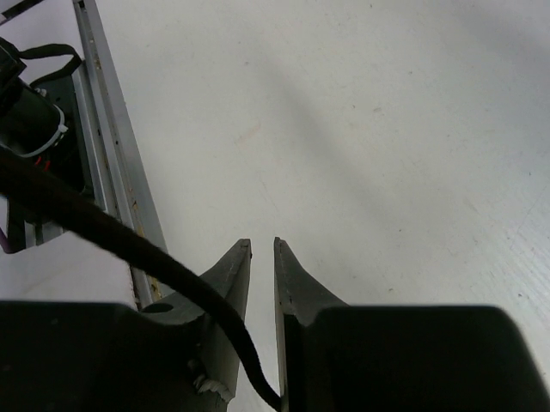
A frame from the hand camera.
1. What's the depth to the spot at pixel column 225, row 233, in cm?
26.4 centimeters from the camera.
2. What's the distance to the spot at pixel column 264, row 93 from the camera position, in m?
Roughly 0.314 meters from the viewpoint.
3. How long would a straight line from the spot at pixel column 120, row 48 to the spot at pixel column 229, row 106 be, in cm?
It comes to 19.7 centimeters.
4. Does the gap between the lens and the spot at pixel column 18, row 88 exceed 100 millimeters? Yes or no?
Yes
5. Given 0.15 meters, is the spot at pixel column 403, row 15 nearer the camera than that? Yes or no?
No
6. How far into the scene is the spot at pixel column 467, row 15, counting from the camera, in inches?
I'd estimate 11.3 inches.
